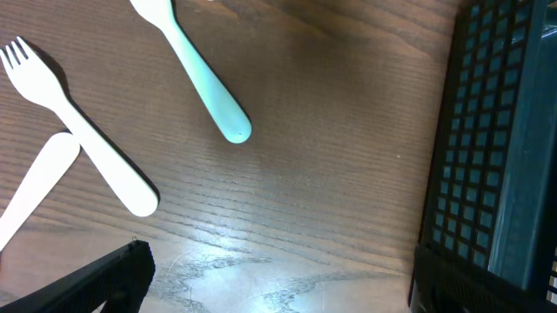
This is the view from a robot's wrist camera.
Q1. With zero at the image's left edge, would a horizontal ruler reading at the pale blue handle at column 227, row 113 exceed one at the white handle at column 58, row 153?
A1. yes

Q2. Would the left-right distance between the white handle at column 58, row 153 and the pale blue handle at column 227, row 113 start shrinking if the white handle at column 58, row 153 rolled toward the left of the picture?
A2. no

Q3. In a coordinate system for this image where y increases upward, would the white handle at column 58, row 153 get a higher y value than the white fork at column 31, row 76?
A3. no

